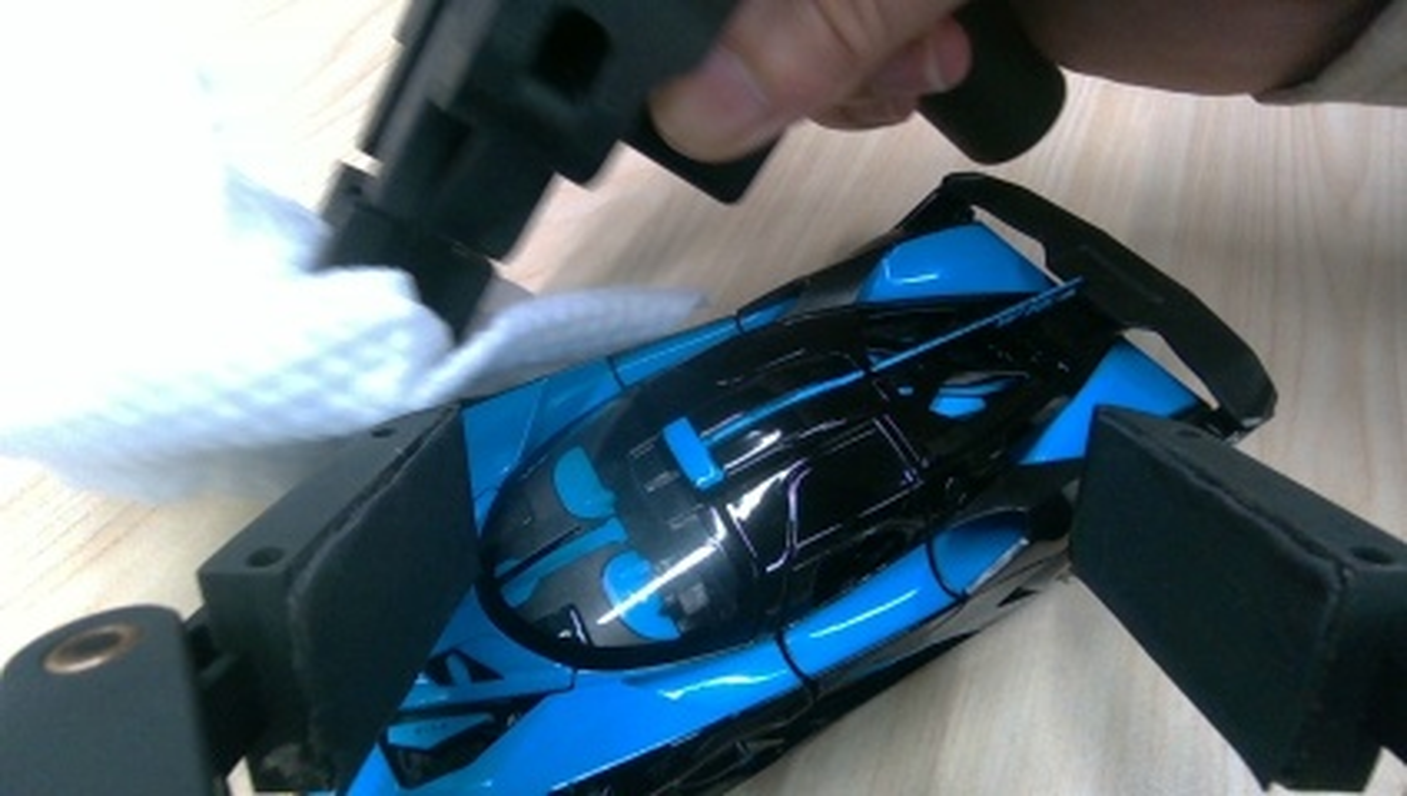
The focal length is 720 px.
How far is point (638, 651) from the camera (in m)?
0.09
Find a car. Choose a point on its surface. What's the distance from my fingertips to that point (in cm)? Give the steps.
Where the fingertips would meet: at (765, 446), depth ≈ 11.4 cm
Car: at (774, 489), depth ≈ 9.5 cm
Ahead = object depth - fingertip depth = 9.5 - 11.4 = -1.9 cm
Right of the fingertips ≈ 0.0 cm
Down from the fingertips ≈ 0.5 cm
Total distance = √(ahead² + right² + down²) = √((-1.9)² + 0.0² + 0.5²) = 2.0 cm
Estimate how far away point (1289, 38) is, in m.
0.11
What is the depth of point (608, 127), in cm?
8.3
